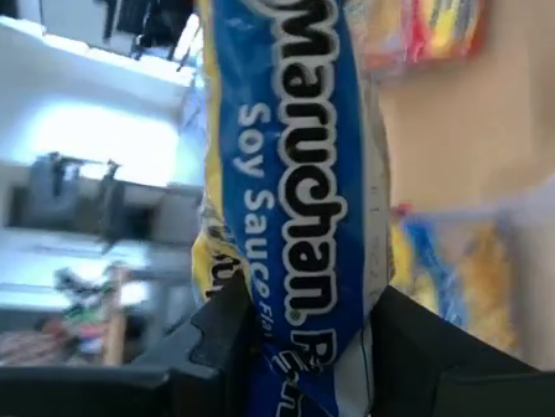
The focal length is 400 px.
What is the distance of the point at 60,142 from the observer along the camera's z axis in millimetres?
3304

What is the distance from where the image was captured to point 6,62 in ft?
10.447

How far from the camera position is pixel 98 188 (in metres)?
3.179

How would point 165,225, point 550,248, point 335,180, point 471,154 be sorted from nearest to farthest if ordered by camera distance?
point 335,180 → point 550,248 → point 471,154 → point 165,225

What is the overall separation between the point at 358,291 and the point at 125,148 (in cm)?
369.3

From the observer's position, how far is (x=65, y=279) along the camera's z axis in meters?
3.229

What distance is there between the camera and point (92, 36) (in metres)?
2.779

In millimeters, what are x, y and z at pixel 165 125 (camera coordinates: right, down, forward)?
(-1015, -742, 3596)

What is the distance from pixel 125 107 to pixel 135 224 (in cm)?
110.0

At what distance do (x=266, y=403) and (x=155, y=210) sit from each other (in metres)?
3.242

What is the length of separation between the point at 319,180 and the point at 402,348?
0.033 m

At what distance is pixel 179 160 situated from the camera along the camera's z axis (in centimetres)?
358.3

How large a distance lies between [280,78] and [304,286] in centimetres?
3.6

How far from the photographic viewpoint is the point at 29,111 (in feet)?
10.620

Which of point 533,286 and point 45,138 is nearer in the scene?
point 533,286

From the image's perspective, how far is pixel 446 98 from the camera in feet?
1.274

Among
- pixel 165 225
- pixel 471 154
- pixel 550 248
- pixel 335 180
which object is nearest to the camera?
pixel 335 180

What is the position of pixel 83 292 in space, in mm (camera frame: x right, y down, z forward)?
(-1484, 640, 2993)

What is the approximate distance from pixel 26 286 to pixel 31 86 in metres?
1.646

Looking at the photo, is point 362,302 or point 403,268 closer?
point 362,302

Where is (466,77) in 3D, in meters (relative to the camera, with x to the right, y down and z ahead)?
(0.171, -0.119, 0.371)

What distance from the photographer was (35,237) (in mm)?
3187
